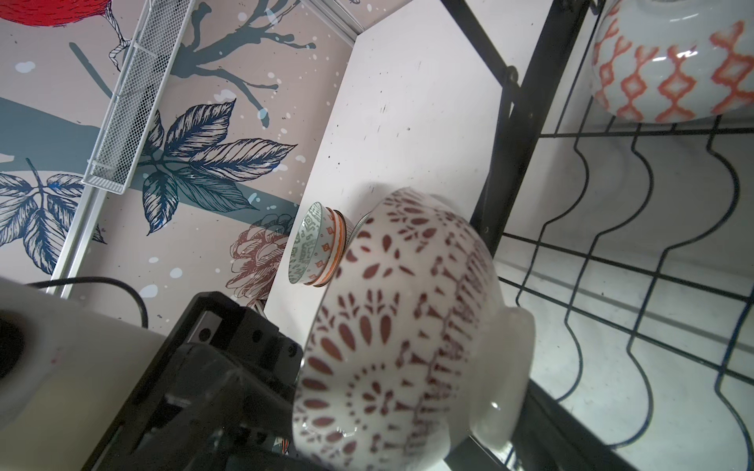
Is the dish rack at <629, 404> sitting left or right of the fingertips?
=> right
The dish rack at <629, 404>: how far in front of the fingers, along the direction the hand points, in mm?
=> around 41 millimeters
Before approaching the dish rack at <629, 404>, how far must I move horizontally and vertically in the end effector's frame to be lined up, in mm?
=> 158 millimeters to the right, then 75 millimeters down
